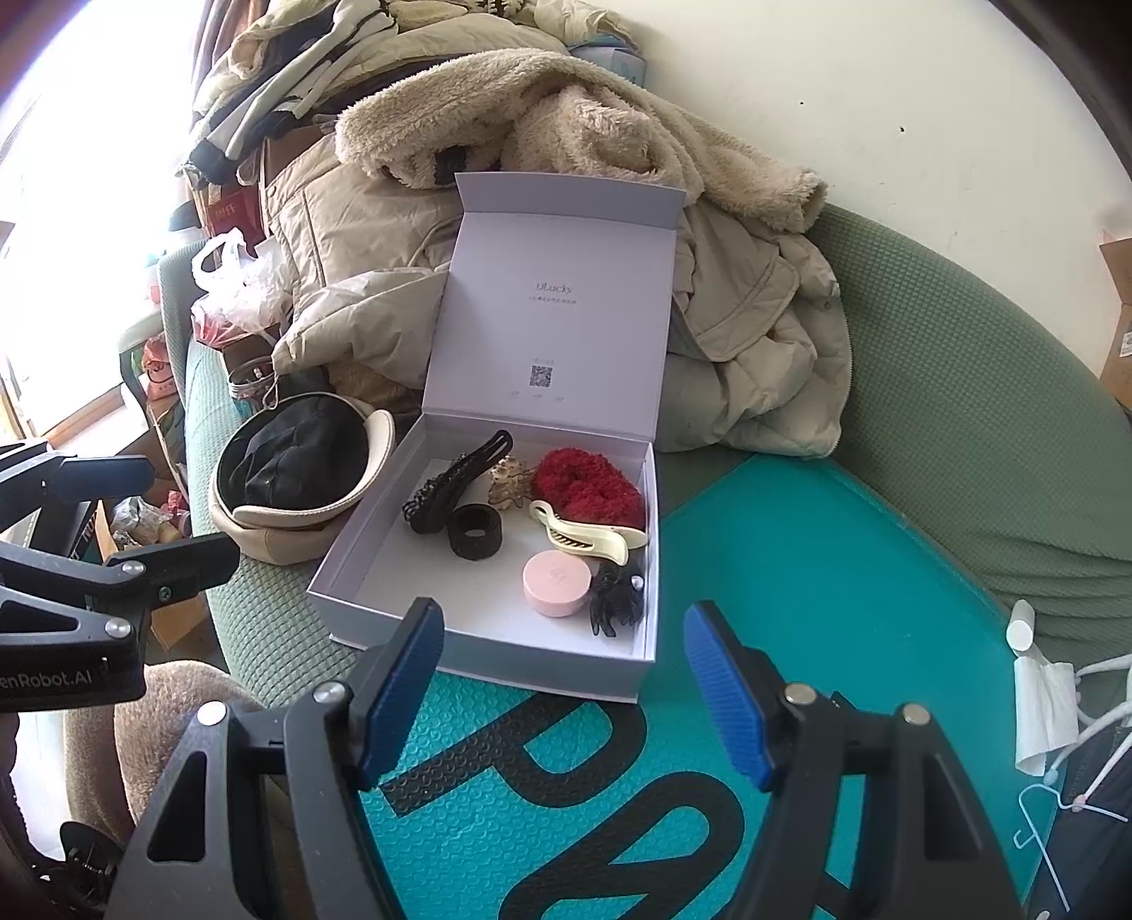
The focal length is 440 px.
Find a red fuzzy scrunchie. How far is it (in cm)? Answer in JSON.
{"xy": [584, 487], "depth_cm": 36.0}
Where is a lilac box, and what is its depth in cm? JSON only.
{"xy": [552, 330], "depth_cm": 38.9}
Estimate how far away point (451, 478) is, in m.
0.370
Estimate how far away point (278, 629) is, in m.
0.273
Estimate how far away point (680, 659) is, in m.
0.294
